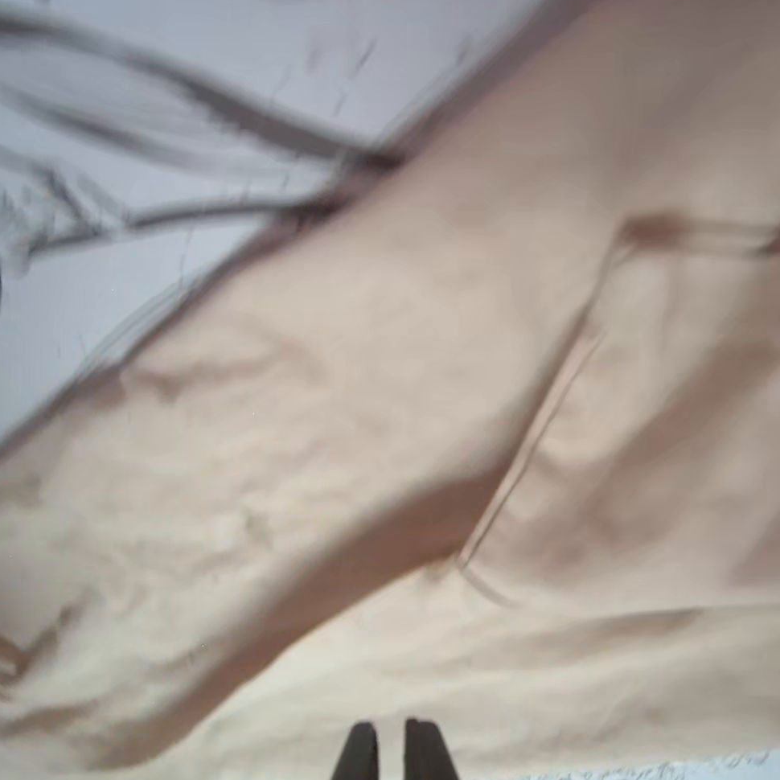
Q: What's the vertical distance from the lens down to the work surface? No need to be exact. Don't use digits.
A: Seventeen centimetres
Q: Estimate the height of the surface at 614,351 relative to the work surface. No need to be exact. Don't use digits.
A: Zero centimetres
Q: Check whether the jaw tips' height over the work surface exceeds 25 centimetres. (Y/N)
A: N
